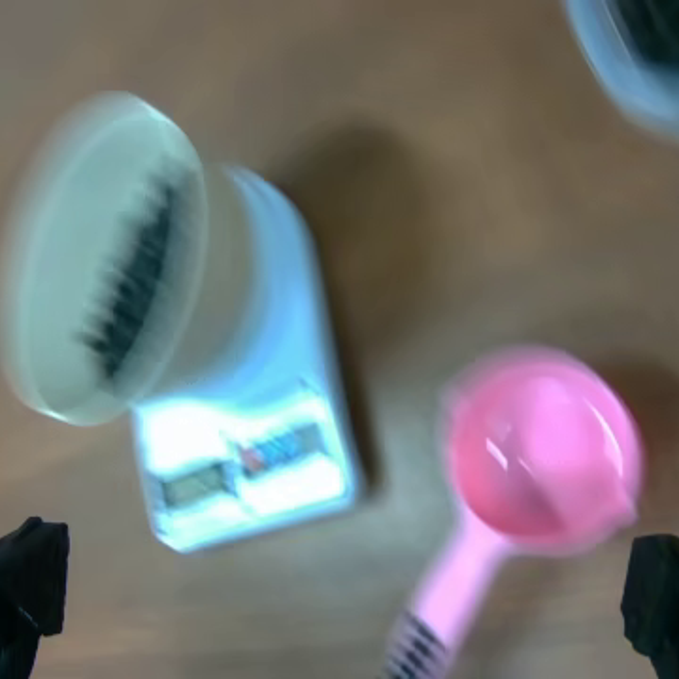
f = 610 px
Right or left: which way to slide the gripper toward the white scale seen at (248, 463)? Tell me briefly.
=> The white scale seen at (248, 463)? left.
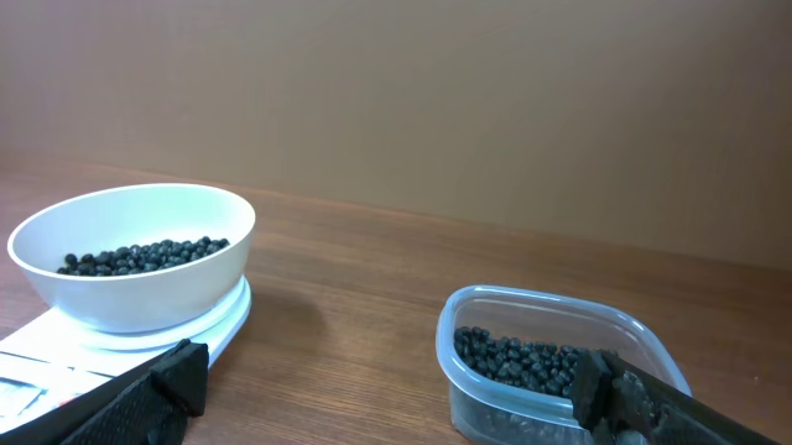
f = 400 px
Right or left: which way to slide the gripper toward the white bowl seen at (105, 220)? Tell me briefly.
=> The white bowl seen at (105, 220)? left.
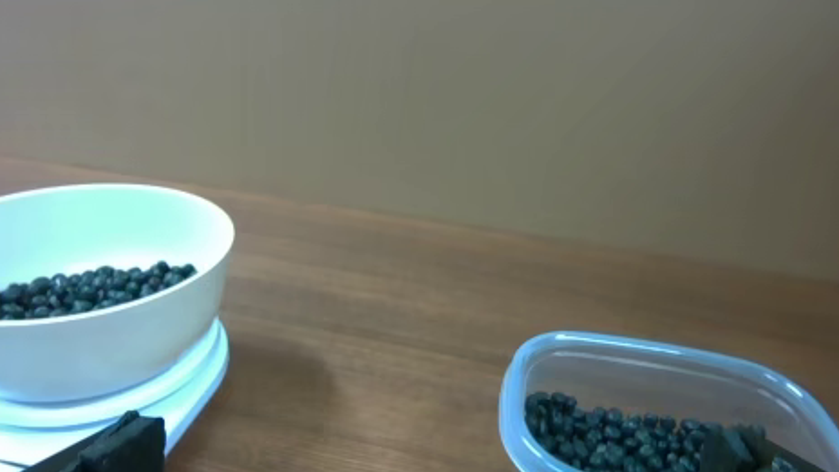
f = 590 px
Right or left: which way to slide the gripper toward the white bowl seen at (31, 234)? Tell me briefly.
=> The white bowl seen at (31, 234)? left.
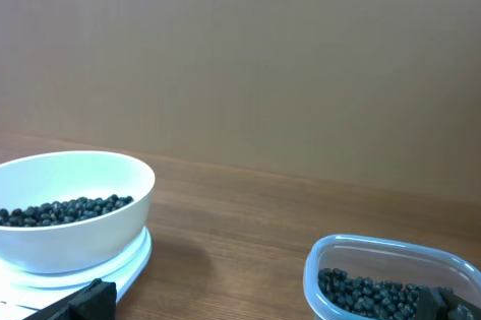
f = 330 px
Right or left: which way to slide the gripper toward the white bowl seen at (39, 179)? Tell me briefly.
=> The white bowl seen at (39, 179)? left.
